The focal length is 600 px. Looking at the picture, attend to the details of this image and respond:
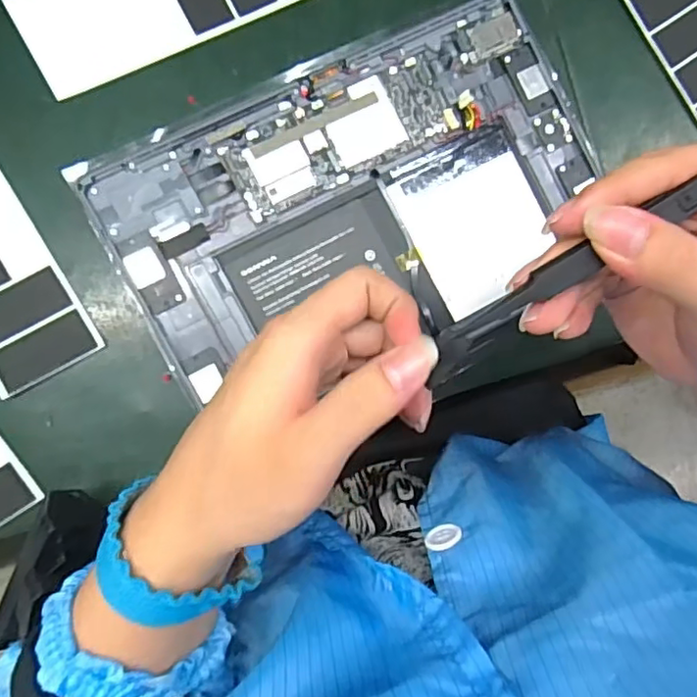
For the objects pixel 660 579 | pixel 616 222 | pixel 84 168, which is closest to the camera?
pixel 616 222

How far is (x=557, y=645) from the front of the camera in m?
0.214

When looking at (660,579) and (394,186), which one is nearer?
(660,579)

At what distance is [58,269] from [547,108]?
28.6 cm

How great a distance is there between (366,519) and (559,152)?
0.254 m

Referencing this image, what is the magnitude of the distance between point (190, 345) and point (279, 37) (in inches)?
7.24

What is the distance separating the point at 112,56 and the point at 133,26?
0.068ft

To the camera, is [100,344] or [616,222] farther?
[100,344]

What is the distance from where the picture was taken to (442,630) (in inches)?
9.70

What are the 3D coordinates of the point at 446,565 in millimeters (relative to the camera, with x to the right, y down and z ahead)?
(50, 107, 297)

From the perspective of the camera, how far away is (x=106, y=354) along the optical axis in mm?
346

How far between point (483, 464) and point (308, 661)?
16.7cm

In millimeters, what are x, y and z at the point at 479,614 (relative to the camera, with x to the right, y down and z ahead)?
(58, 115, 260)

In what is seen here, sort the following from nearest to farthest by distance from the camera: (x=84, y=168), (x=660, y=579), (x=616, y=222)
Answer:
(x=616, y=222) → (x=660, y=579) → (x=84, y=168)

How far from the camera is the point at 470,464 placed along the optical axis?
1.258 ft

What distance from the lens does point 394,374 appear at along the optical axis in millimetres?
200

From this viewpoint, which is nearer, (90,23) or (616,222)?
(616,222)

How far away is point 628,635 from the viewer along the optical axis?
0.207m

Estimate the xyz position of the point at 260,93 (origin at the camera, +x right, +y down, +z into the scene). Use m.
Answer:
(-0.045, -0.134, 0.315)

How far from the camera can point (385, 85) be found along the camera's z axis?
320mm

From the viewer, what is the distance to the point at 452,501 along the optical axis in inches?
13.74

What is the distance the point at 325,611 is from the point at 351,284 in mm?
164

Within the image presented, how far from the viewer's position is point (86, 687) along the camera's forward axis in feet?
0.799
